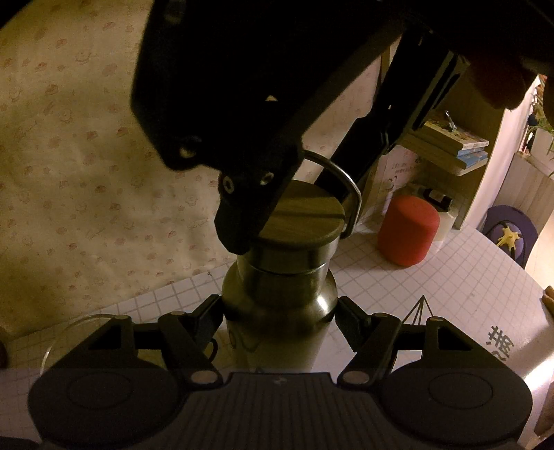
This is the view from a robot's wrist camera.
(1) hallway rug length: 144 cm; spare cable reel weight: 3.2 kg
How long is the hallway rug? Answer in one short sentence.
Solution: The hallway rug is 144 cm long.
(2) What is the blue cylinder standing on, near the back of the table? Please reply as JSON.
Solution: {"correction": "the cylinder is red, not blue", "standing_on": "a white surface with a grid pattern"}
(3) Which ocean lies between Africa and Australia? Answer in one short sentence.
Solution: The Indian Ocean lies between Africa and Australia.
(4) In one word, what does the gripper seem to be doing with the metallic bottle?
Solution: Grasping
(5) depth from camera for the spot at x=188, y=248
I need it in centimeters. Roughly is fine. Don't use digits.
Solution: Twenty-three centimetres.
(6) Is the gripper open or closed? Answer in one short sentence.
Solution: The gripper is open, with its jaws apart around the top of the bottle.
